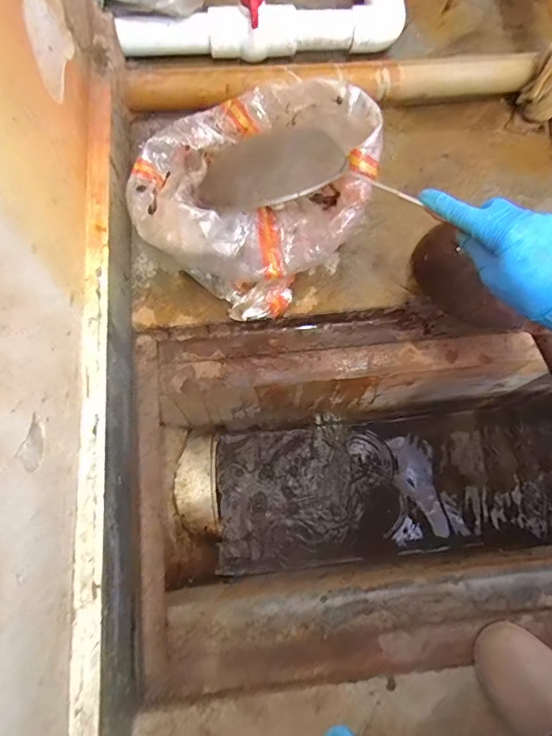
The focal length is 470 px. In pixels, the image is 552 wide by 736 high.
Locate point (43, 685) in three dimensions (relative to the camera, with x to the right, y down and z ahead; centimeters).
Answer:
(-16.5, 22.6, 33.4)

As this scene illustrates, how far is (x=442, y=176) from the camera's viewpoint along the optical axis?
694 mm

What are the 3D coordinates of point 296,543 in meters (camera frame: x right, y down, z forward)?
(0.038, 0.319, 0.851)

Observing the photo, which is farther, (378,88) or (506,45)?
(506,45)

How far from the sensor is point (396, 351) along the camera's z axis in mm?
640

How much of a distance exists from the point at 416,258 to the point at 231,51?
0.437 metres

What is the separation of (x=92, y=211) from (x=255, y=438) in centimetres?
51.9

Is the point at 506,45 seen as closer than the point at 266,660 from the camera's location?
No

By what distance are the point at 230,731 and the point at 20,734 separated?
24.3cm

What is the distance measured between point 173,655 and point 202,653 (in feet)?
0.104

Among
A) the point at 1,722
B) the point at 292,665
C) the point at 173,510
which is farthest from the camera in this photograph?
the point at 173,510

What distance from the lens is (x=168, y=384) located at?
61.8cm

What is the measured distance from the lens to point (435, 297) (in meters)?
0.585

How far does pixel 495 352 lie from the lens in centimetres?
64.3

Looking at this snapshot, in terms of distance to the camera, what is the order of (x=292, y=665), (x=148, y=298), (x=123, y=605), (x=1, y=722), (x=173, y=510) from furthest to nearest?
(x=173, y=510) → (x=148, y=298) → (x=292, y=665) → (x=123, y=605) → (x=1, y=722)

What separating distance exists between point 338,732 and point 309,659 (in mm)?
329

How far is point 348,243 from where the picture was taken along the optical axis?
646 millimetres

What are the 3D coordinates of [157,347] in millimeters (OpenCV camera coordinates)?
(-157, -27, 619)

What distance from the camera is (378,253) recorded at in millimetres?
643

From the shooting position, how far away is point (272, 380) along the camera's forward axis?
632 mm

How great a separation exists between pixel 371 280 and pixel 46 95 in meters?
0.414

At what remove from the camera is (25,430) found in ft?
1.102
